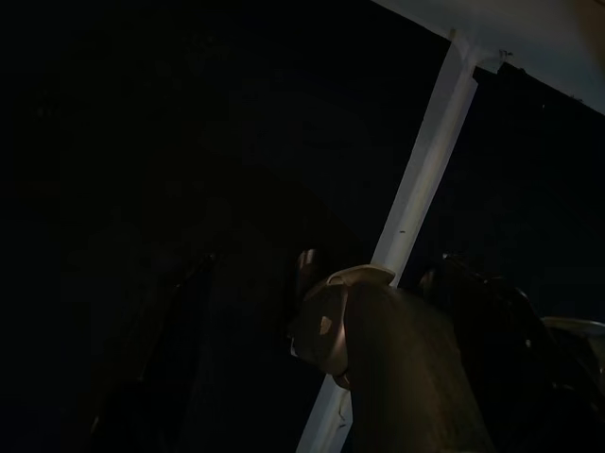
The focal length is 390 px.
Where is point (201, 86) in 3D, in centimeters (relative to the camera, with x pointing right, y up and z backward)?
(-16.3, 22.0, -60.8)

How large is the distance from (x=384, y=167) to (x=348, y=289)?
1.309 ft

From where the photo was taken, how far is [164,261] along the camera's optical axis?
0.623 m

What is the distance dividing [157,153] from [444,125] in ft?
1.622

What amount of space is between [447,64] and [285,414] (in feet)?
2.265

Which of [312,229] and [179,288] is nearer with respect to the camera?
[179,288]

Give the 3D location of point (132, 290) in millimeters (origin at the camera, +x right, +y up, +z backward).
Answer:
(-277, -104, -618)

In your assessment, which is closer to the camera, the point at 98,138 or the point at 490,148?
the point at 98,138

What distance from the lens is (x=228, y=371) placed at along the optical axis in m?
0.664

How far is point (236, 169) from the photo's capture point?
629 mm

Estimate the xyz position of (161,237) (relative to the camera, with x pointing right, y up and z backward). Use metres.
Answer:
(-0.231, -0.019, -0.618)

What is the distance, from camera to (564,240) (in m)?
0.757

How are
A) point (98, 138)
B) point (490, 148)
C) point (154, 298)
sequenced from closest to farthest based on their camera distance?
point (154, 298)
point (98, 138)
point (490, 148)

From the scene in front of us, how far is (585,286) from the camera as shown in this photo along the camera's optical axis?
0.776m

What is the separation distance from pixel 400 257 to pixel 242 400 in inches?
14.93

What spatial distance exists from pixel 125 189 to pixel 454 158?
1.853 ft

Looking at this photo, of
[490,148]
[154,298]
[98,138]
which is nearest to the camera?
[154,298]

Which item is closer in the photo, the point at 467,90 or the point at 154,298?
the point at 154,298

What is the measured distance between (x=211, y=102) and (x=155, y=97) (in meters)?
0.085

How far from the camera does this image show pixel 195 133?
0.612m

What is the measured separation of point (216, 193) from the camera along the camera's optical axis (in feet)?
2.059

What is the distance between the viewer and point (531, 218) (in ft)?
2.427

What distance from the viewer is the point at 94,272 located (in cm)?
60.5
